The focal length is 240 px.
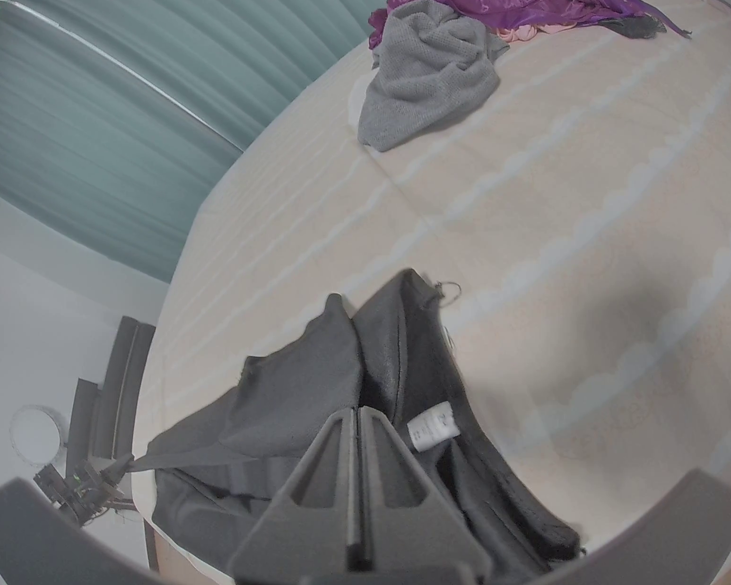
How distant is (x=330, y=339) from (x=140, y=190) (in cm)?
215.1

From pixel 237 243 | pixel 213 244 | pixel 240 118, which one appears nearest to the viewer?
pixel 237 243

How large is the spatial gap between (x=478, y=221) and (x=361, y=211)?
0.397 feet

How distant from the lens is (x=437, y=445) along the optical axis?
0.119 m

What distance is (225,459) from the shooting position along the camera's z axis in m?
0.207

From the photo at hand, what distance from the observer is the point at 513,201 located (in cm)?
15.4

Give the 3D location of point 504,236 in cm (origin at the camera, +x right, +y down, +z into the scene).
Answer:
(9.4, -3.7, 15.0)

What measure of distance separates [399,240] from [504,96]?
0.642 ft

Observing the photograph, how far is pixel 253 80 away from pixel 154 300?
87.99 inches

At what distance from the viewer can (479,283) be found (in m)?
0.150

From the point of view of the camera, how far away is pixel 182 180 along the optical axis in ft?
4.471

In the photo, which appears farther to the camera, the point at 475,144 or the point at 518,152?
the point at 475,144

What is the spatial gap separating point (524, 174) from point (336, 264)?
0.181m

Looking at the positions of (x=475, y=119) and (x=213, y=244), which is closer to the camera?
(x=475, y=119)

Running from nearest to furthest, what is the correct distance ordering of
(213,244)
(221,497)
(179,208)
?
(221,497) < (213,244) < (179,208)

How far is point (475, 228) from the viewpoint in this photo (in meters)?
0.165

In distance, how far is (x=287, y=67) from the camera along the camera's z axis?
3.222 ft

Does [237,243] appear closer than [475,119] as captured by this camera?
No

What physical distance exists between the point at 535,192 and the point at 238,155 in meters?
1.717

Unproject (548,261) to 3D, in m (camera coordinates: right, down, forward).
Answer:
(0.111, -0.018, 0.128)

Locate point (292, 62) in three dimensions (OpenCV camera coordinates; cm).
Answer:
(-37.4, -122.8, 96.6)

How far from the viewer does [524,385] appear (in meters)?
0.114

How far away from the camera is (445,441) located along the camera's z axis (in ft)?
0.387
